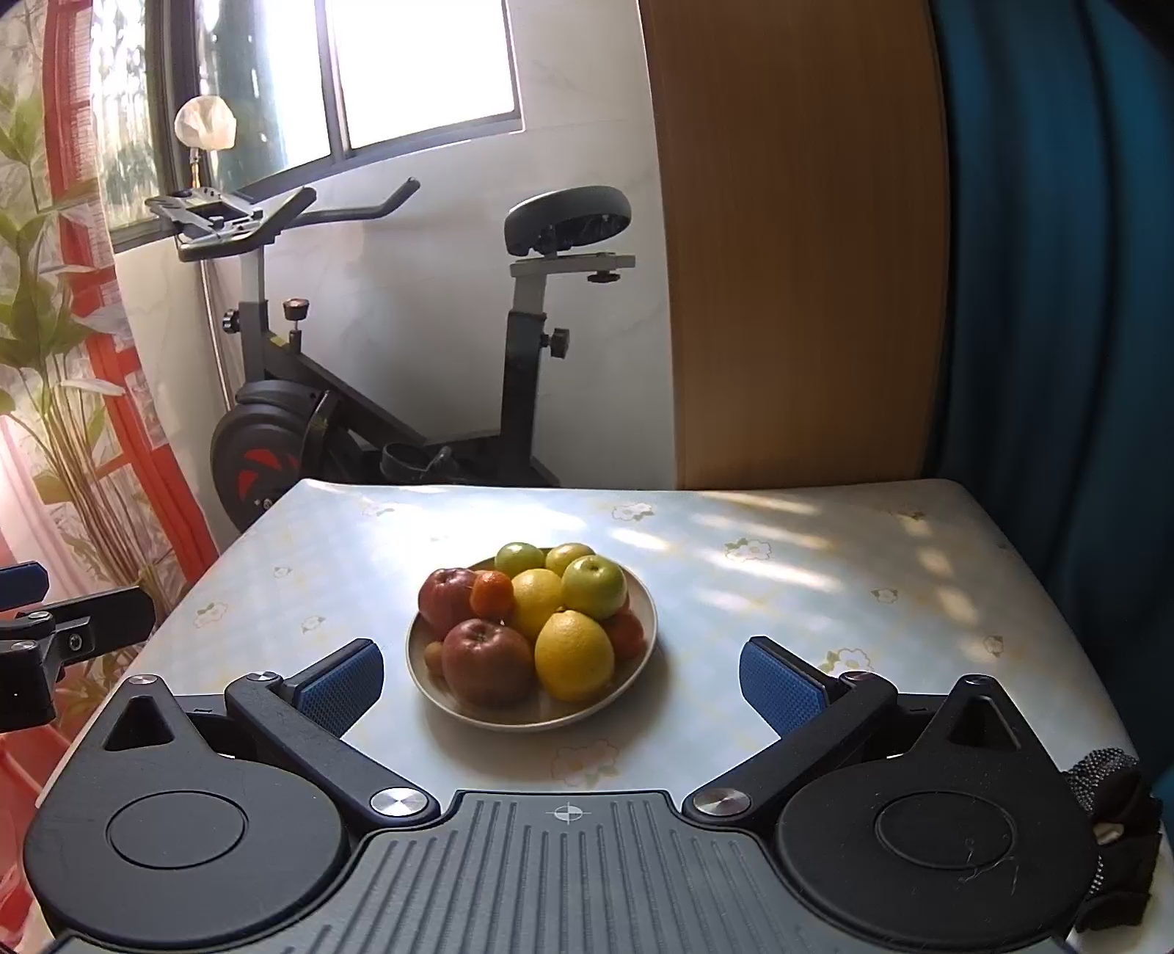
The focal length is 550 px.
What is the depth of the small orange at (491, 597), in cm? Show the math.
Actual span: about 3.7 cm
Opposite edges: (487, 619), (497, 571)
Span in the image = sqrt((497 - 487)^2 + (619 - 571)^2) = 49 px
Distance = focal length * actual span / span in the image = 550 * 3.7 / 49 = 41.5 cm
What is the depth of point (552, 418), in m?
1.317
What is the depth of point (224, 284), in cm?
121.1
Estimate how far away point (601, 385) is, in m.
1.257
